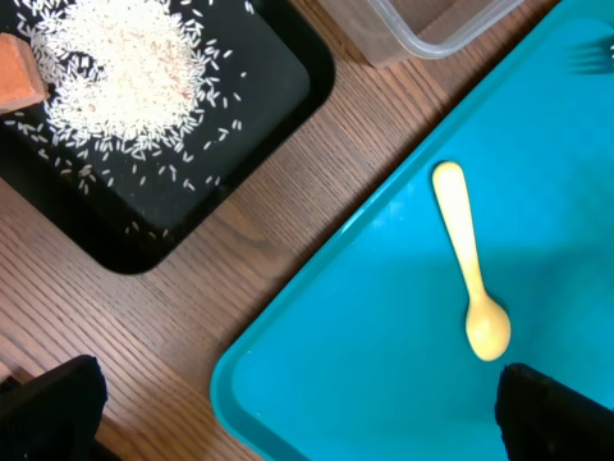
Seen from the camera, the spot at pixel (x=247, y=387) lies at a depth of 12.4 inches.
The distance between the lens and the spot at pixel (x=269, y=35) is 10.5 inches.
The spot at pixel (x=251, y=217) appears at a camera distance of 11.5 inches.
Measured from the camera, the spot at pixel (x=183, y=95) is 10.5 inches away.
